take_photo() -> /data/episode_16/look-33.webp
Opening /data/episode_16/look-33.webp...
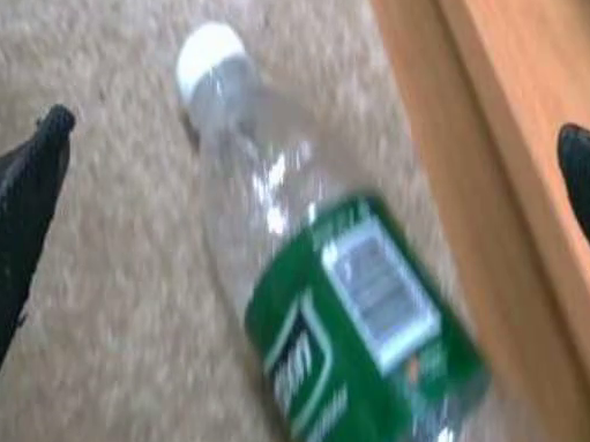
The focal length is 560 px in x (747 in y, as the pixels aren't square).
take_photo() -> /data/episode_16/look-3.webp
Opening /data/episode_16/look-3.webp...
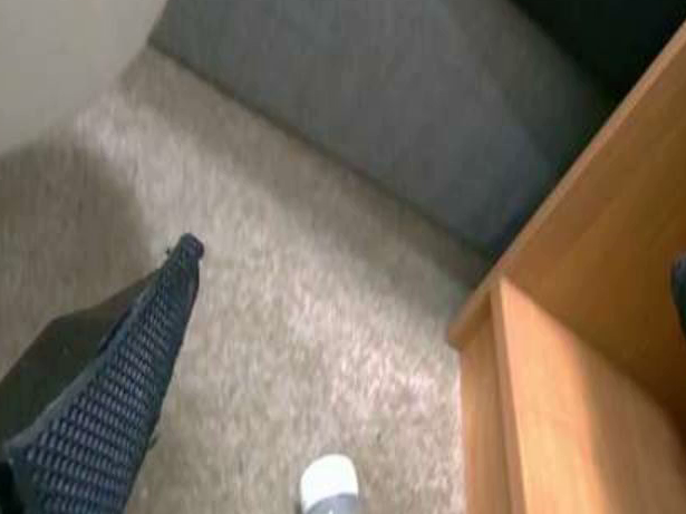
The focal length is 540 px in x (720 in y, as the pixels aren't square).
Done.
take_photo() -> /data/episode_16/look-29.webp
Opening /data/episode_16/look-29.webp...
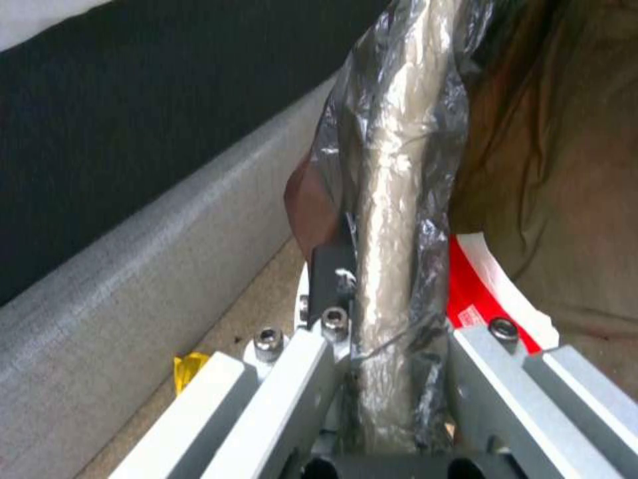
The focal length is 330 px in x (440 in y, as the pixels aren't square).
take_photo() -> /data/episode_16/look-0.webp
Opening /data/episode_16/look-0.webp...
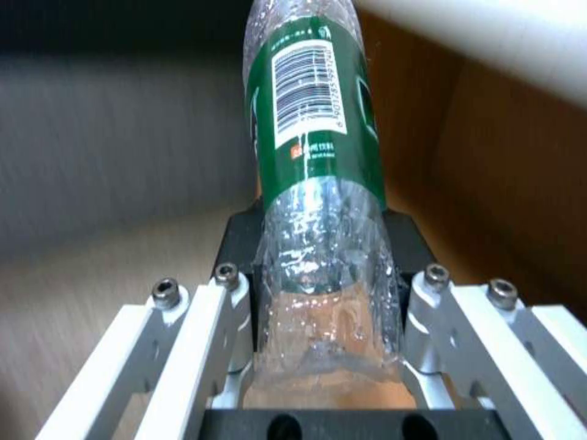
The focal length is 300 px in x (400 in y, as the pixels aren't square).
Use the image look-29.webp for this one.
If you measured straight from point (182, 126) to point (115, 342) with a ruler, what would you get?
Around 16.8 cm.

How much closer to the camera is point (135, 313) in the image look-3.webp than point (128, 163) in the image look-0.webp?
27.1 cm.

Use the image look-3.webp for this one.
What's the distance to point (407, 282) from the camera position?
Around 46.8 cm.

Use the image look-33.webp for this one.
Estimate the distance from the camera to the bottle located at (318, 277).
Around 16.5 cm.

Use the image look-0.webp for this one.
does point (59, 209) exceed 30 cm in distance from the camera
Yes.

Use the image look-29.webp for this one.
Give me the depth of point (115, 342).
Around 30.6 cm.

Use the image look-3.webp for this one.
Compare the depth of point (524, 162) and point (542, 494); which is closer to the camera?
Point (542, 494).

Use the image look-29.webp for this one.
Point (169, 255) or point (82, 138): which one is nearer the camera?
Point (82, 138).

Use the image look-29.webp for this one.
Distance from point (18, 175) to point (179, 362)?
Around 23.8 cm.

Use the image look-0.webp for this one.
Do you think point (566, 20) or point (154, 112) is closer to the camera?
Point (566, 20).

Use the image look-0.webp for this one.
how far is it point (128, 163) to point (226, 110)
Around 13.2 cm.

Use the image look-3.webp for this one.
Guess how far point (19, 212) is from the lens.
Around 32.4 cm.

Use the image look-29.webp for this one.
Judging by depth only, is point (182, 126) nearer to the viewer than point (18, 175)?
No.

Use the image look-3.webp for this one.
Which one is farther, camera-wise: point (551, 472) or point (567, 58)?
Point (567, 58).

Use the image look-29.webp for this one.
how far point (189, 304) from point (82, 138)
Around 17.9 cm.

